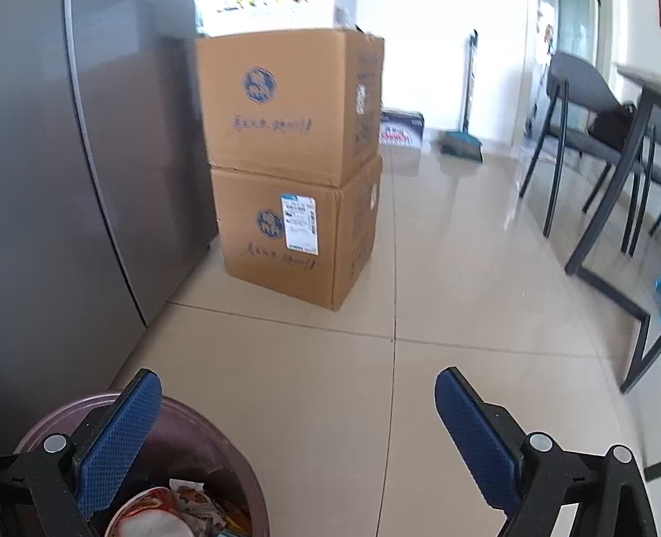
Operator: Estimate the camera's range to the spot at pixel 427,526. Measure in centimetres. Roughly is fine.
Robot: Roughly 40 centimetres.
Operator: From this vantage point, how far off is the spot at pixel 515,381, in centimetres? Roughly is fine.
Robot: Roughly 63 centimetres.
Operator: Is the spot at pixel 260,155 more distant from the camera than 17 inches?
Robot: Yes.
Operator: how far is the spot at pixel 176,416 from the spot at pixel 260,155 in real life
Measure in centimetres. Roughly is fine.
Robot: Roughly 53 centimetres.
